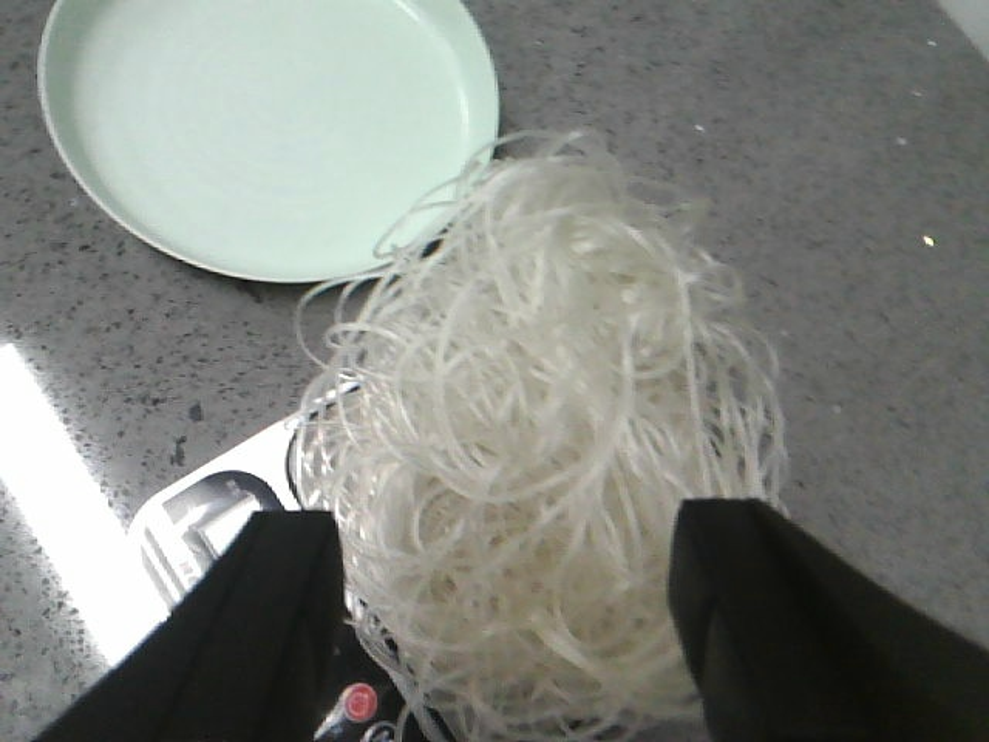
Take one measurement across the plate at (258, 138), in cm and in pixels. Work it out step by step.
True span ≈ 17.5 cm
Edges: (54, 141), (489, 141)
Span in pixels = 489 − 54 = 435 px
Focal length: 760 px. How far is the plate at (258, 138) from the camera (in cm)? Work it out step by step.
Distance = focal length × true span ÷ span in pixels = 760 × 17.5 ÷ 435 = 30.6 cm
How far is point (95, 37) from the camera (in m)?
0.322
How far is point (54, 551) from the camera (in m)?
0.273
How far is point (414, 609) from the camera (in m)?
0.245
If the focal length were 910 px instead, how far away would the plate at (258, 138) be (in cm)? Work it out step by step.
Distance = focal length × true span ÷ span in pixels = 910 × 17.5 ÷ 435 = 36.6 cm
